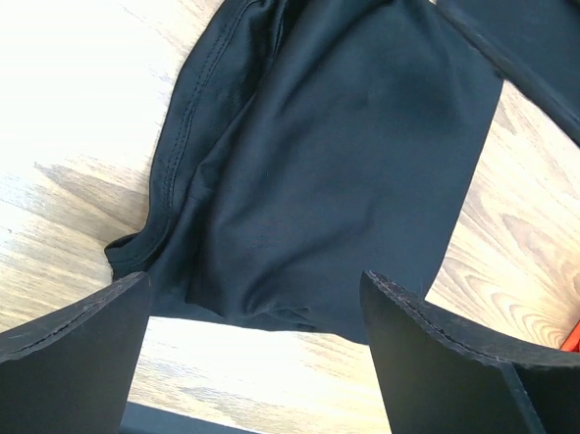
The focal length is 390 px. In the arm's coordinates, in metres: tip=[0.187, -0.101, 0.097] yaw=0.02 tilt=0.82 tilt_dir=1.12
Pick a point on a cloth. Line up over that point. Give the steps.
Cloth: pixel (328, 121)
Where the gripper would land: (201, 247)
Error right in the image ~ 0.082 m
Error up in the image ~ 0.072 m
Image right, in the arm's axes = (cos(yaw), sin(yaw)) = (cos(0.02), sin(0.02)) = (1.000, 0.020)
Image up, in the arm's axes = (-sin(yaw), cos(yaw)) = (-0.020, 1.000)
Move = error right * image right + error up * image up = 0.082 * (1.000, 0.020) + 0.072 * (-0.020, 1.000) = (0.081, 0.074) m
Target = tip + move = (0.187, -0.101) + (0.081, 0.074) = (0.268, -0.027) m
Distance to move = sqrt(0.081**2 + 0.074**2) = 0.110 m
Lined up to begin with (within 0.02 m)? 0.110 >= 0.02, so no
